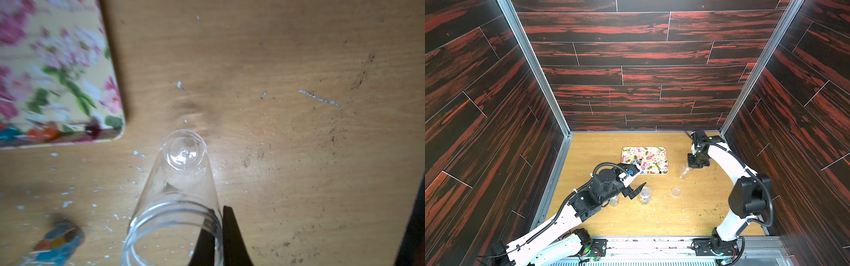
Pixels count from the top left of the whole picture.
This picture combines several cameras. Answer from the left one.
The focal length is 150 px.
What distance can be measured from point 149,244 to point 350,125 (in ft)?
1.192

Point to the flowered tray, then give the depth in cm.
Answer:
(58,69), 18.0 cm

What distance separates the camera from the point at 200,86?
189mm

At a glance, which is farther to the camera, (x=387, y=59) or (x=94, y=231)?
(x=94, y=231)

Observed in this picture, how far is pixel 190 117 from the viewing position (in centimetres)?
20.0

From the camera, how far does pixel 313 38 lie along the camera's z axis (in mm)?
176

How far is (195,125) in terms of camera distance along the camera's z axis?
203 millimetres

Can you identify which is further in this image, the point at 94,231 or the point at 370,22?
the point at 94,231

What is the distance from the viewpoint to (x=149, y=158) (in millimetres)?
216

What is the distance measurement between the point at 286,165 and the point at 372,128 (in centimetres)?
12.4

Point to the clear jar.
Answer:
(179, 184)

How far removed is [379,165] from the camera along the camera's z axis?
22.2 cm

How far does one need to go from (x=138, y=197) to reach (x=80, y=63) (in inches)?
7.34

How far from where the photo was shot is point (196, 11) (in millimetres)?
168

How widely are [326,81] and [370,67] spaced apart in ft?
0.179

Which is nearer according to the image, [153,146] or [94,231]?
[153,146]

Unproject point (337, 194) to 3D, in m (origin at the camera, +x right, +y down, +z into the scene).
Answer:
(0.193, 0.093, 0.235)

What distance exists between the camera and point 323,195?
23.5 cm

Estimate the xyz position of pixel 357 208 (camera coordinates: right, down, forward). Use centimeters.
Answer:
(23.3, 11.7, 24.3)
